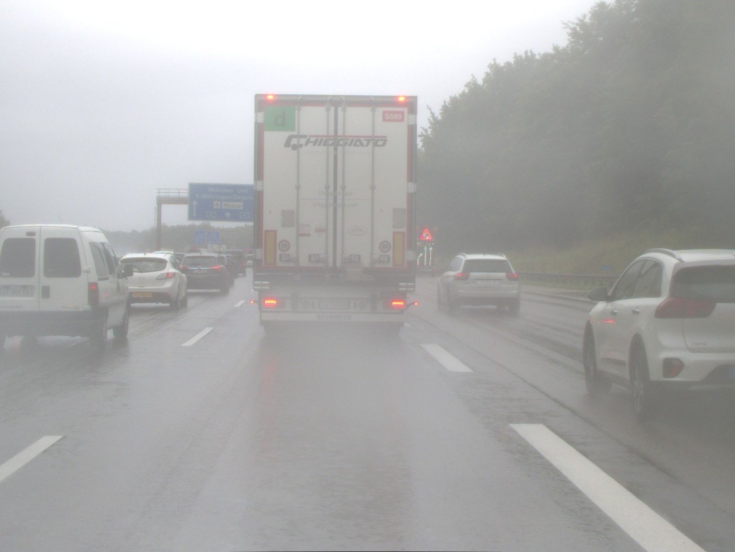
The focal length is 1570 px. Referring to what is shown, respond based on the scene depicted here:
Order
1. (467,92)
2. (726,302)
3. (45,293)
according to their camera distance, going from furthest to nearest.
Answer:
(467,92), (45,293), (726,302)

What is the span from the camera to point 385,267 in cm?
2481

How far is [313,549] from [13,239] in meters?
6.65

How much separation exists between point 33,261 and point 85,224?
925 millimetres

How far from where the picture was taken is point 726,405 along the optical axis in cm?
1253

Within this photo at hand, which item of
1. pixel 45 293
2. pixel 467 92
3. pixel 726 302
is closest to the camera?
pixel 726 302

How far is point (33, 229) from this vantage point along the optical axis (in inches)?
907

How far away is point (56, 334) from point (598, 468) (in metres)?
13.9

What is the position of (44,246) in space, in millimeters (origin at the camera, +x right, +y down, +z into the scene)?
(-4723, -433, 22982)

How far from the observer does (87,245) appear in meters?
23.0

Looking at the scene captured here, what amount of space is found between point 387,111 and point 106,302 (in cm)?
543

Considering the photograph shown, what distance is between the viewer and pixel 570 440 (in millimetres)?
12609

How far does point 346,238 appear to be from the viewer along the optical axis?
81.7ft

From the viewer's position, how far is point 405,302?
2501 centimetres

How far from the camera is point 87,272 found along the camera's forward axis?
23007mm

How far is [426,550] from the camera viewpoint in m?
24.7

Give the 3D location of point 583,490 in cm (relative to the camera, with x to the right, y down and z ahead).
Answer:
(142, 140, 1040)

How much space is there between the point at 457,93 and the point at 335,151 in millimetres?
2117

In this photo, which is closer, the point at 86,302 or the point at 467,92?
the point at 86,302

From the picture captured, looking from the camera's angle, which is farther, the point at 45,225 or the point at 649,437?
the point at 45,225

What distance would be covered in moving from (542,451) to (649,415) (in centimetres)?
98

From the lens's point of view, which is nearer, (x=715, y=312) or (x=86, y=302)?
(x=715, y=312)

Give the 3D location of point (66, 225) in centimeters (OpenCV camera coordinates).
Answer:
(-442, -74, 2305)
